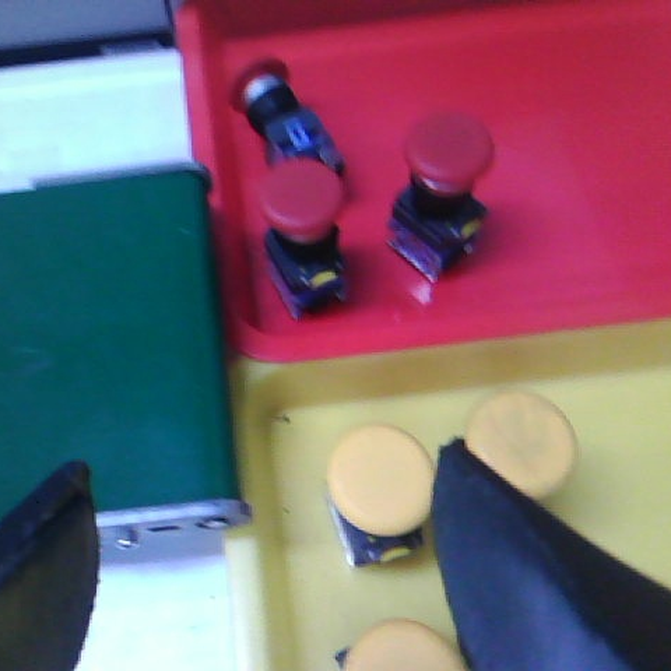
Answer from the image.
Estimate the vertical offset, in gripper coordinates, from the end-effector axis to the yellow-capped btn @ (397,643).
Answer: The up/down offset of the yellow-capped btn @ (397,643) from the tool axis, in gripper coordinates, is 101 millimeters down.
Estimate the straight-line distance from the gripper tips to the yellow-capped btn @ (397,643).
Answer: 130 millimeters away.
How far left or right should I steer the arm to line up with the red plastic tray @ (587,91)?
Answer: It comes to 192 millimeters right.
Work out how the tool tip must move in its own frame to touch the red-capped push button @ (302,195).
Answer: Estimate: 16 millimeters right, 17 millimeters up and 199 millimeters forward.
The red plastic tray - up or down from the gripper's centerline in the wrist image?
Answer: Up from the camera's view.
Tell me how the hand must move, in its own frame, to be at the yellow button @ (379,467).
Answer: Measured from the fingertips in the gripper's own frame, the yellow button @ (379,467) lies 40 millimeters right, 63 millimeters down and 111 millimeters forward.
